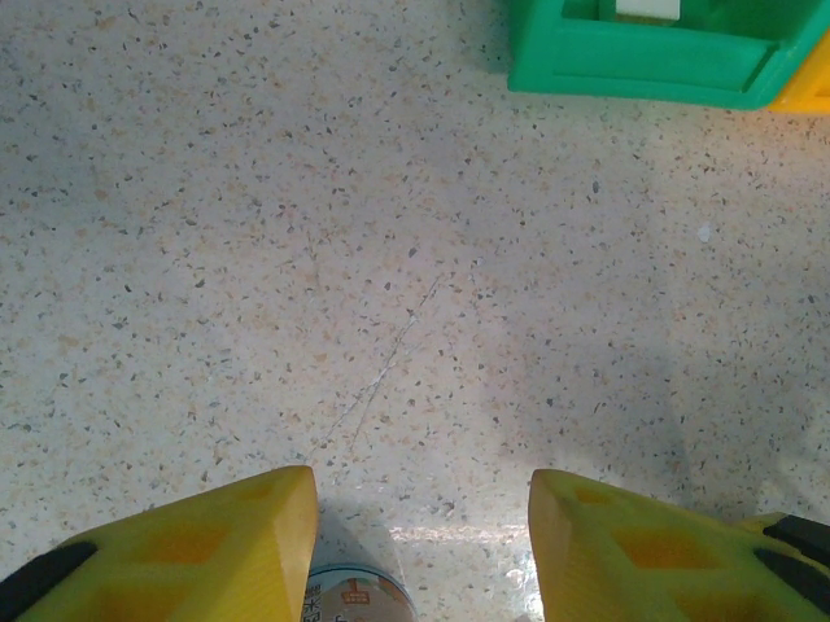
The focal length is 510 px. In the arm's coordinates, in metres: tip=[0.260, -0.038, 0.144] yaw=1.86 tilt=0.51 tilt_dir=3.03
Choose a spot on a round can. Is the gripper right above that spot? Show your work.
Round can: pixel (344, 592)
Spot straight below the gripper: (360, 385)
Gap right in the picture ≈ -0.008 m
Gap up in the picture ≈ -0.083 m
Picture right, in the arm's axes = (cos(yaw), sin(yaw)) = (cos(1.86), sin(1.86)) = (-0.285, 0.958)
Picture up, in the arm's axes = (-sin(yaw), cos(yaw)) = (-0.958, -0.285)
Move = gap right × picture right + gap up × picture up = -0.008 × (-0.285, 0.958) + (-0.083) × (-0.958, -0.285) = (0.082, 0.016) m
Goal = tip + move = (0.260, -0.038) + (0.082, 0.016) = (0.342, -0.022) m
Length of the move = √(0.082² + 0.016²) = 0.084 m
Lined up (within 0.02 m)? 0.084 ≥ 0.02, so no
